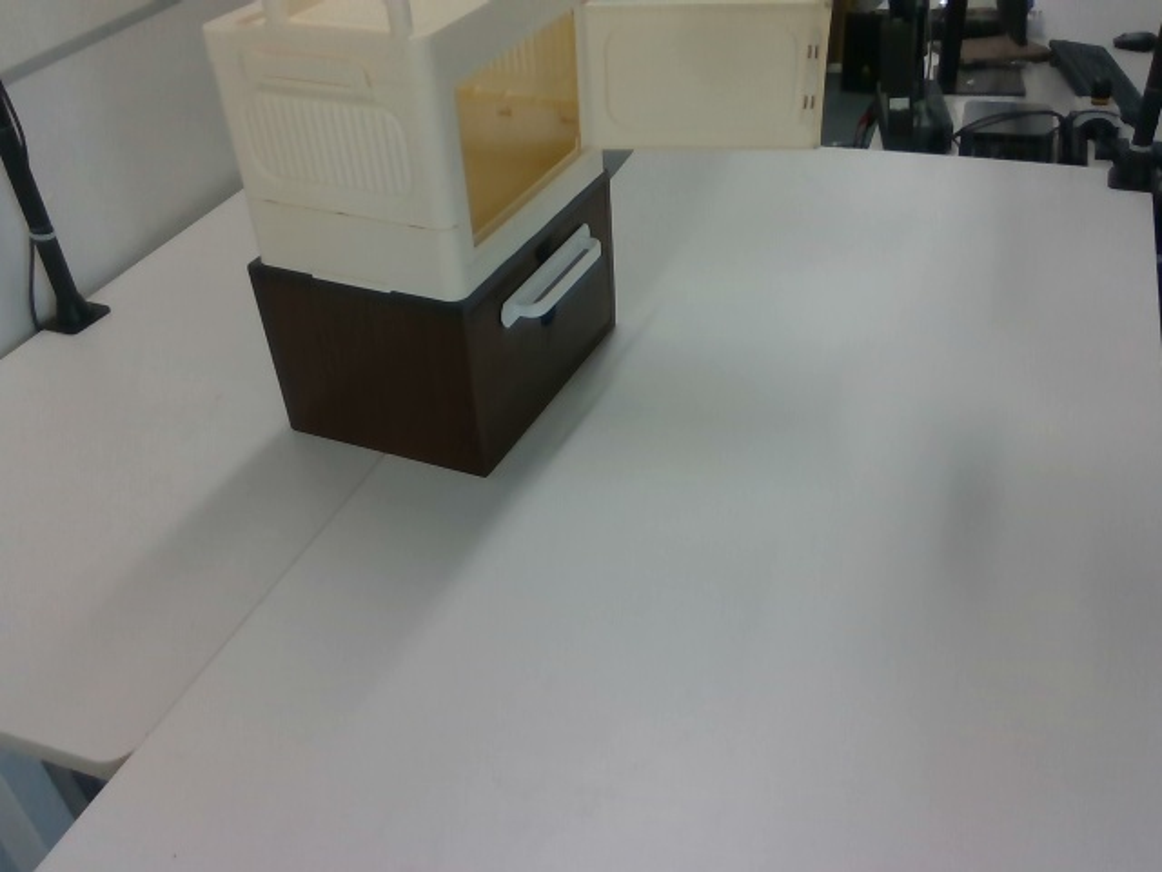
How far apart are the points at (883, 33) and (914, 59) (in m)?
0.047
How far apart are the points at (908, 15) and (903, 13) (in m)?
0.006
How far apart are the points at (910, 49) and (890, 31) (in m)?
0.022
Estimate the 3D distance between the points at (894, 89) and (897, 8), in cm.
6.7
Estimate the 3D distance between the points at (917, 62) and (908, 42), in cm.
3.8
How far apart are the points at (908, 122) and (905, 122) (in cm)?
0.8
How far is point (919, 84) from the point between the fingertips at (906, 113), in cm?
4.5
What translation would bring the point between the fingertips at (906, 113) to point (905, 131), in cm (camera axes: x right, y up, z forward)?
-1.3, -2.7, -3.9
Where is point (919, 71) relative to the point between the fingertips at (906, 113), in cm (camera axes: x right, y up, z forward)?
1.7, 4.4, 1.7
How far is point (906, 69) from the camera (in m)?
0.926
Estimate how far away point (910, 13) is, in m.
0.931
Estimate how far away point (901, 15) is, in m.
0.937
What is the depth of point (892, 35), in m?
0.918
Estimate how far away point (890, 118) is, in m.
0.977
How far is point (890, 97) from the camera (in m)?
0.959
